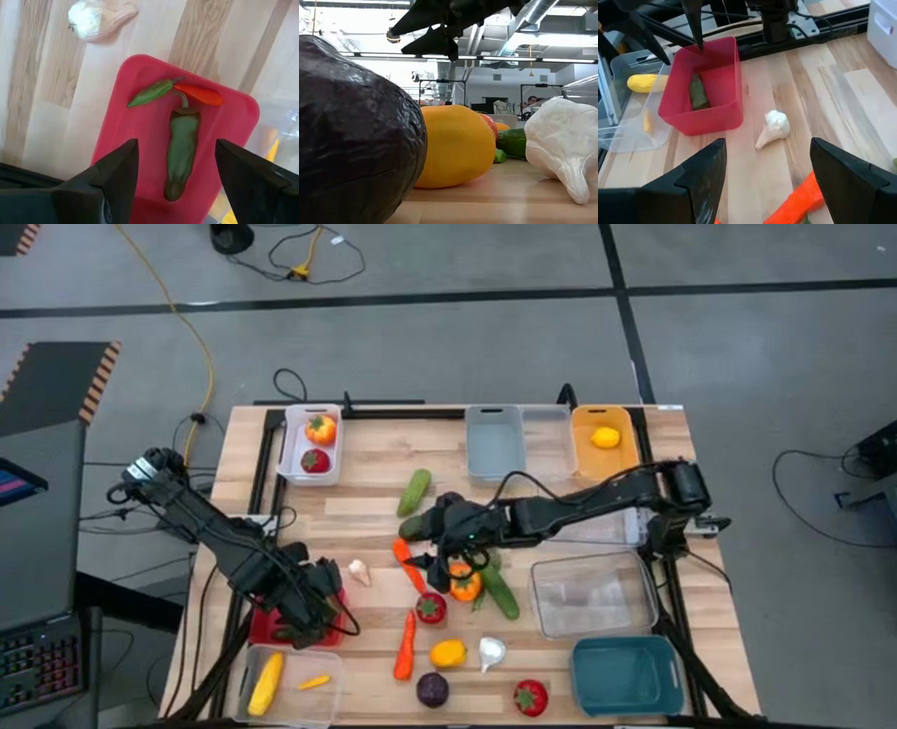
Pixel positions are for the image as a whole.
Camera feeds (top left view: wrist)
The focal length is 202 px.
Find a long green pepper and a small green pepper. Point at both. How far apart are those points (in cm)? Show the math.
Long green pepper: pixel (180, 150), depth ≈ 21.5 cm
Small green pepper: pixel (152, 92), depth ≈ 21.9 cm
Difference across the image ≈ 6.9 cm
Depth difference = 21.9 - 21.5 = 0.4 cm
Total distance = sqrt(difference across the image^2 + depth difference^2) = sqrt(6.9^2 + 0.4^2) = 6.9 cm
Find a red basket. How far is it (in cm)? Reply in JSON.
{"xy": [138, 118], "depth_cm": 24.0}
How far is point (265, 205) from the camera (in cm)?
6.4
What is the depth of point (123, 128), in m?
0.242
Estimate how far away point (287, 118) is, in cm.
24.4
